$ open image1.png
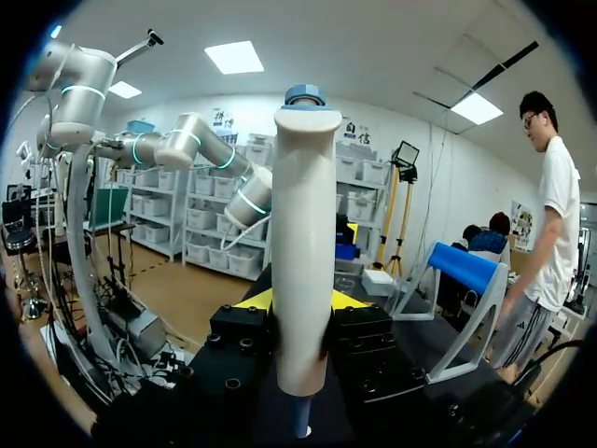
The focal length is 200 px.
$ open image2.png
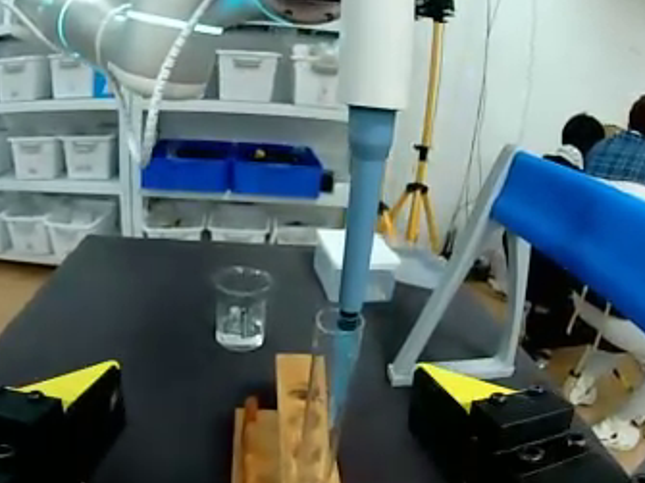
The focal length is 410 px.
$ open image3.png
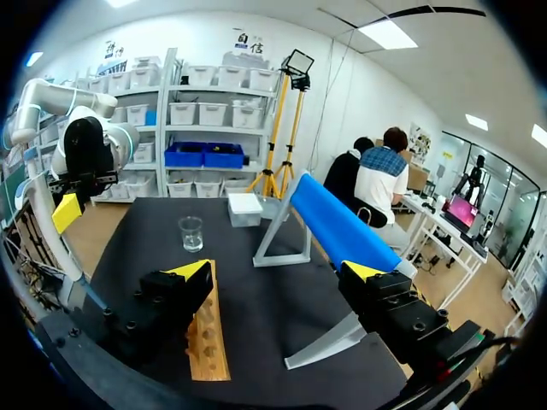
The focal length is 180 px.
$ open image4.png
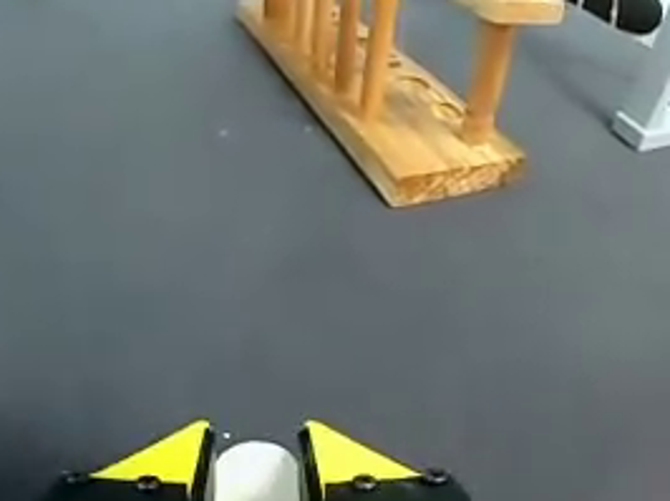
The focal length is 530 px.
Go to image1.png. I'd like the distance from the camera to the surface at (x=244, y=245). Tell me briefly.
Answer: Looks like 2.49 m.
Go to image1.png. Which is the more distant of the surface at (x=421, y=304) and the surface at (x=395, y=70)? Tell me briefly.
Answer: The surface at (x=395, y=70).
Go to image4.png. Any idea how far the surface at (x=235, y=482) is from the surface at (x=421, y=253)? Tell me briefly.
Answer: Straight line: 0.12 m.
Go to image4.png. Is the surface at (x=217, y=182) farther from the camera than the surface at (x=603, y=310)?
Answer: yes
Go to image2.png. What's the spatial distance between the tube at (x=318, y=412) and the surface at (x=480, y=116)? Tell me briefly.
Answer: About 2.65 m apart.
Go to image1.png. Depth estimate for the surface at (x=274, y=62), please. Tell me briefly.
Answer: 1.76 m from the camera.
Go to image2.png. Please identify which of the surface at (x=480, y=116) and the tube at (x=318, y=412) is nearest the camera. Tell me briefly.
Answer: It looks like the tube at (x=318, y=412) is nearer.
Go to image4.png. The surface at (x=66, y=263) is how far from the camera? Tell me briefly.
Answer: 0.17 m from the camera.
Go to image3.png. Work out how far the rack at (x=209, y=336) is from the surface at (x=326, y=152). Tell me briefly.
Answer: Estimated: 2.82 m.
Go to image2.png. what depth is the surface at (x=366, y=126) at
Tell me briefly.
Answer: Roughly 0.13 m from the viewpoint.
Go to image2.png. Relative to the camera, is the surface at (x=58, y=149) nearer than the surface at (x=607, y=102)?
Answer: yes
